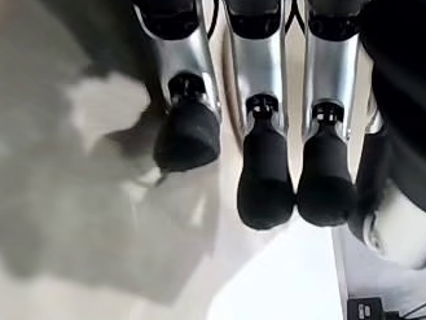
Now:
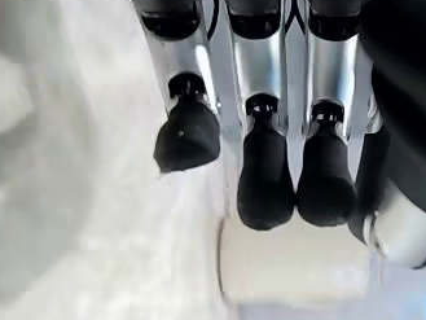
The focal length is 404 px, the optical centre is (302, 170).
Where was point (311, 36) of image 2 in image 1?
on the gripper
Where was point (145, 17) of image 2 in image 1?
on the gripper
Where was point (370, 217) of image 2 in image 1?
on the gripper
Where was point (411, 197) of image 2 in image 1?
on the gripper
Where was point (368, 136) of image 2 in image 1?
on the gripper
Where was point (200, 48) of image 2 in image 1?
on the gripper
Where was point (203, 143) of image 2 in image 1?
on the gripper
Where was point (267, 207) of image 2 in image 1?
on the gripper
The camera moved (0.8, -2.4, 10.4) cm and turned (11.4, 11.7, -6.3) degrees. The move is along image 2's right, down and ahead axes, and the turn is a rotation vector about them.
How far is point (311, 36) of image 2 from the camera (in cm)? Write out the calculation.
Match in image 1: it moves with the camera, so can't triangulate
Depth by eye ≈ 12.2 cm
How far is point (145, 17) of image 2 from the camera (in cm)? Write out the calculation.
Match in image 1: it moves with the camera, so can't triangulate
Depth by eye ≈ 10.5 cm
